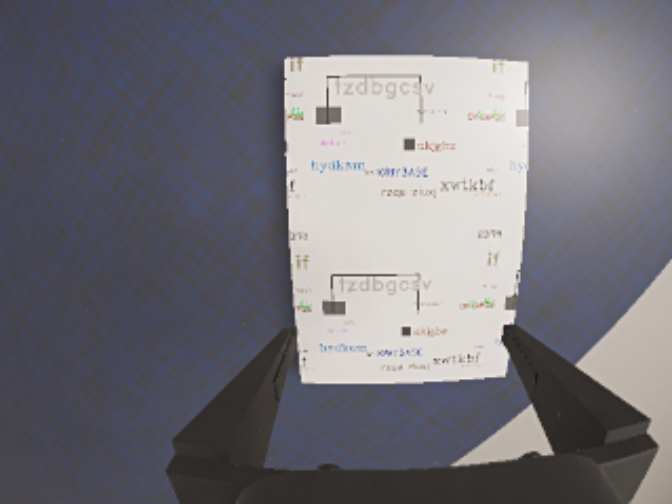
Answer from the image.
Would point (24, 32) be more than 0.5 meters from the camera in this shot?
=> no
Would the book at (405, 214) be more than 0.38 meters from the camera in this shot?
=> no
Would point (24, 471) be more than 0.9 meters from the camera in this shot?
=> no
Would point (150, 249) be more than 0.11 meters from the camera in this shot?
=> yes
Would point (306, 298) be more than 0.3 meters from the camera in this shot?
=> no
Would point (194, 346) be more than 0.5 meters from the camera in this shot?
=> no
